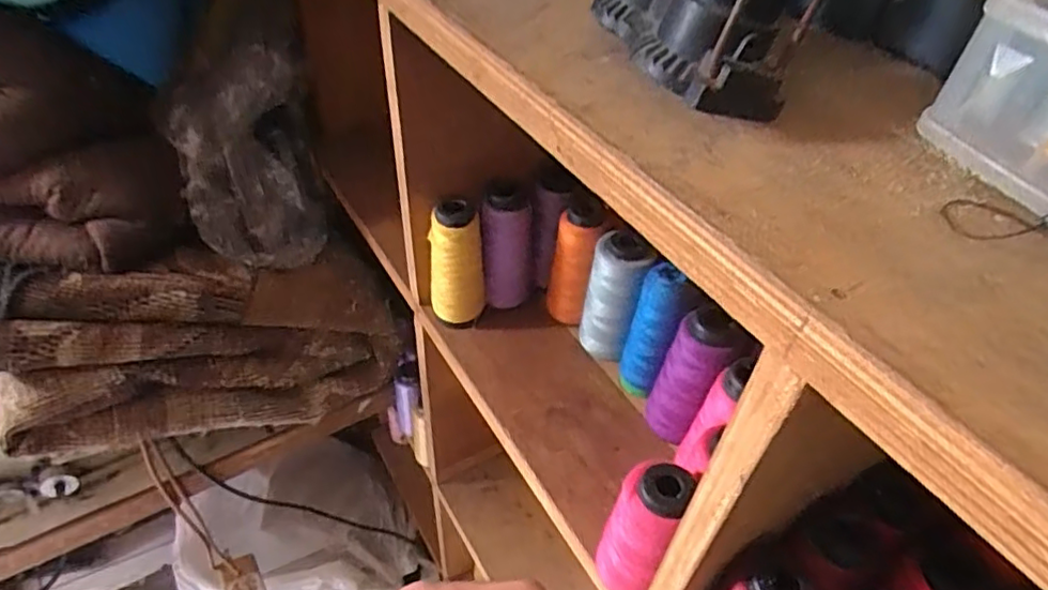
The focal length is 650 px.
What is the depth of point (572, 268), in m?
0.533
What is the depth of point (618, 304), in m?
0.497
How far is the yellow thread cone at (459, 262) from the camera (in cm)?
54.5
